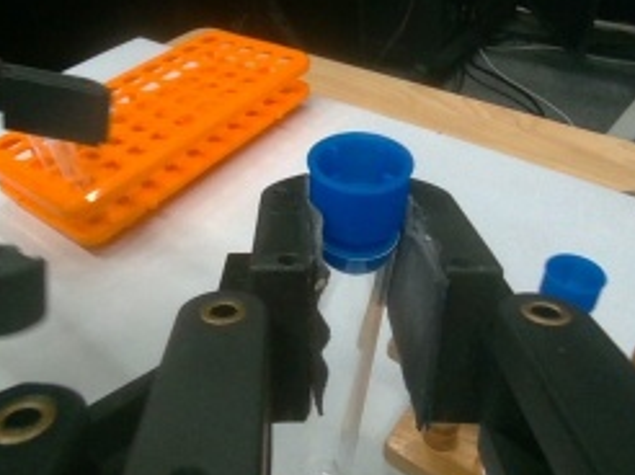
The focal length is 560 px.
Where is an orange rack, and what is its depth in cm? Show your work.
Position in the image: (202, 99)
Endpoints: (22, 206), (306, 59)
Apparent span = √((306 - 22)² + (206 - 59)²) = 320 px
Real span ≈ 24.5 cm
Depth = focal length × real span / apparent span = 560 × 24.5 / 320 = 42.9 cm
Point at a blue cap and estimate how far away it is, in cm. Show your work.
Position in the image: (360, 163)
Endpoints: (360, 132), (360, 272)
Apparent span = 272 - 132 = 140 px
Real span ≈ 2.0 cm
Depth = focal length × real span / apparent span = 560 × 2.0 / 140 = 8.0 cm
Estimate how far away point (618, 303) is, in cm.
30.0
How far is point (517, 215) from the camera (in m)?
0.362
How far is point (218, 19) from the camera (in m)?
1.658
